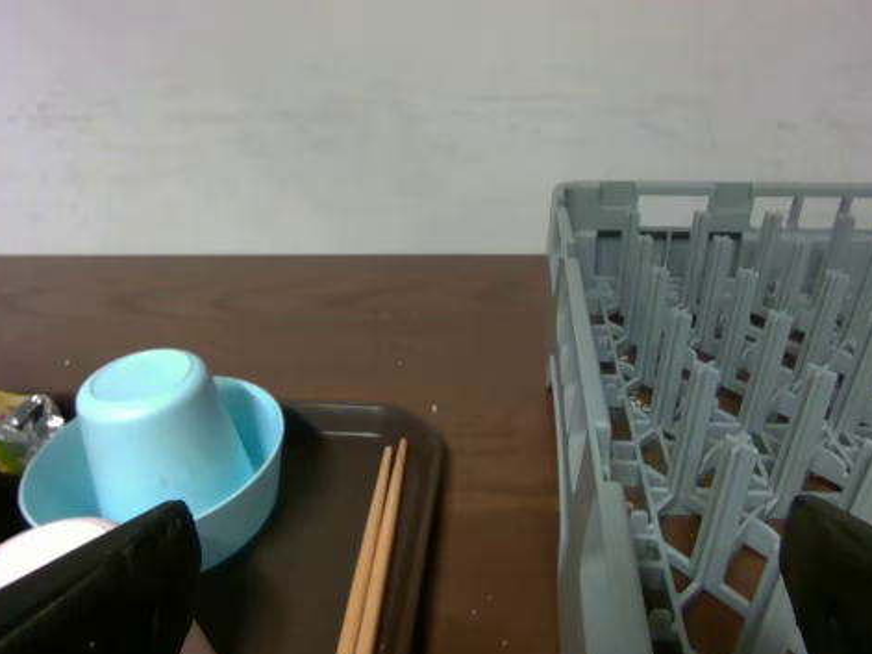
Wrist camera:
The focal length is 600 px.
Compute the lateral displacement of the blue bowl located at (56,493) from the center of the fingertips. Use mm. Tell me briefly.
=> Just about 200 mm to the left.
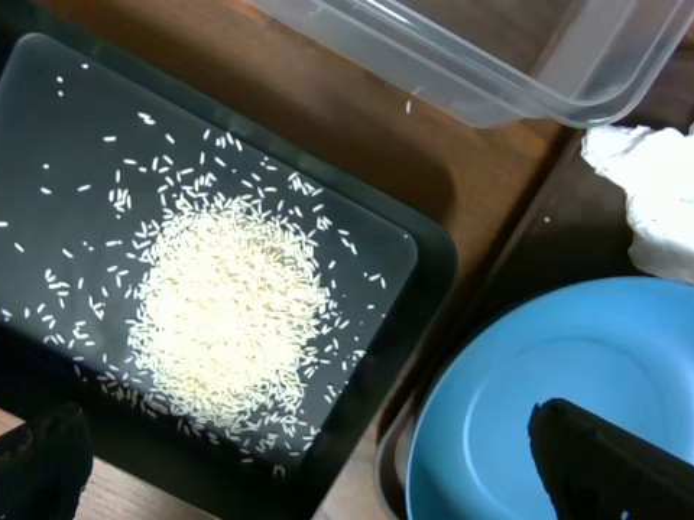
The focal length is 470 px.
Compute the lateral displacement of the blue bowl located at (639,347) from the center of the fingertips. Use mm. Tell me briefly.
=> Just about 185 mm to the right.
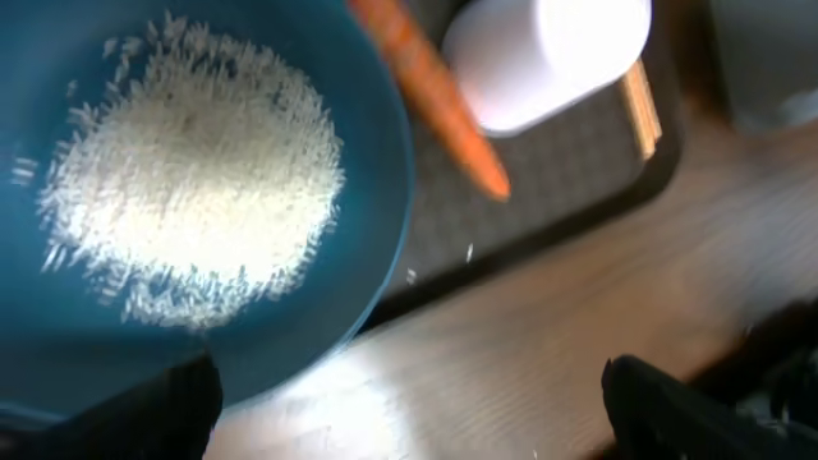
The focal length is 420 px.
Compute the lateral displacement of the blue bowl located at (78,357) from the center of the fingertips. Use mm. Tell me briefly.
=> Just about 151 mm to the left.
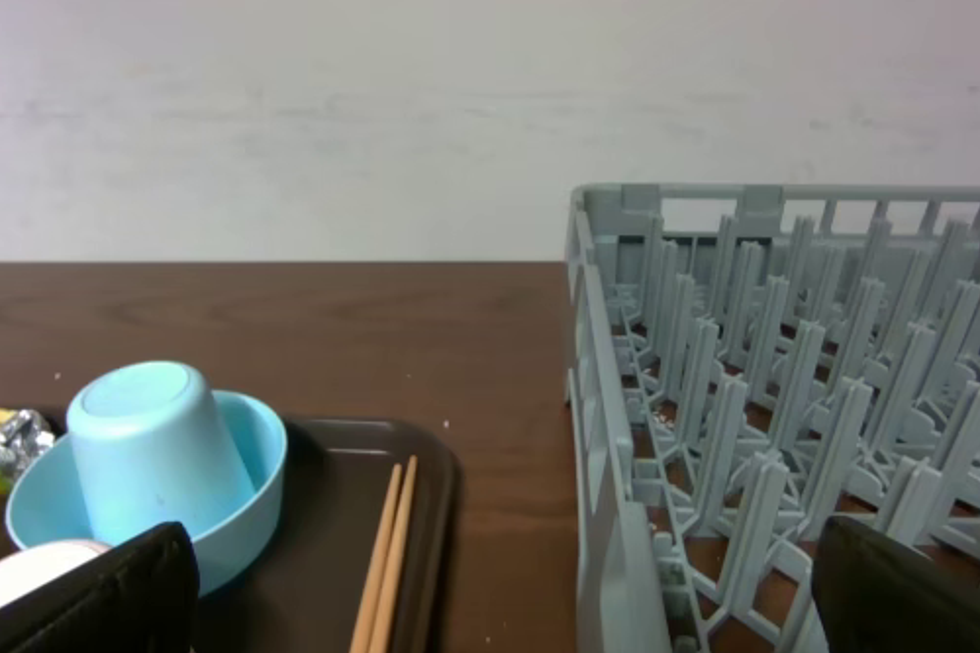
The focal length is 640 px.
Compute the lateral displacement of the blue bowl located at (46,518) from the center of the fingertips. Use mm. Tell me briefly.
=> Just about 199 mm to the left.
